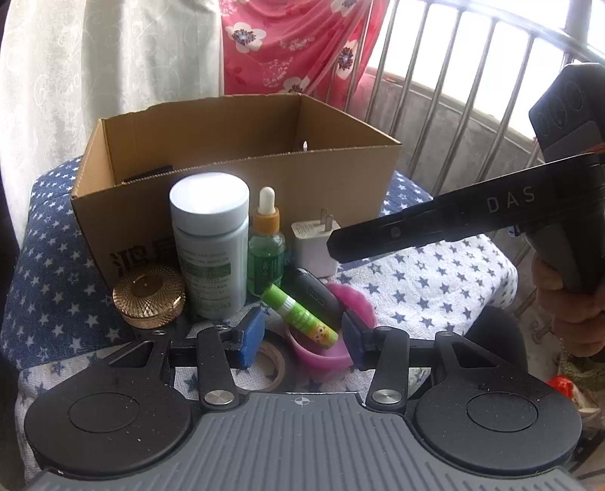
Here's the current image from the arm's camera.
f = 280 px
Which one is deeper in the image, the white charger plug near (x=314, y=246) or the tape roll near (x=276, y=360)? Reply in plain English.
Out of the tape roll near (x=276, y=360) and the white charger plug near (x=314, y=246), the one further from the camera is the white charger plug.
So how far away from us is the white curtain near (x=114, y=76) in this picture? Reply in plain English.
The white curtain near (x=114, y=76) appears at a camera distance of 24.1 inches.
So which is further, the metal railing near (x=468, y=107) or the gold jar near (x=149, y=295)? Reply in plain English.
Of the metal railing near (x=468, y=107) and the gold jar near (x=149, y=295), the more distant from the viewpoint is the metal railing.
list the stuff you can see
A cardboard box, a white tub, a dropper bottle, a gold-lidded jar, a charger plug, a green tube, a small cup, a ring-shaped roll and curtains.
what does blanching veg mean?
Boiling briefly, then cooling in ice water.
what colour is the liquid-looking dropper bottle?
The dropper bottle is green.
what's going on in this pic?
A gripper faces a star-patterned cloth holding an open box and a cluster of small household items, while a hand holds a dark device at the right.
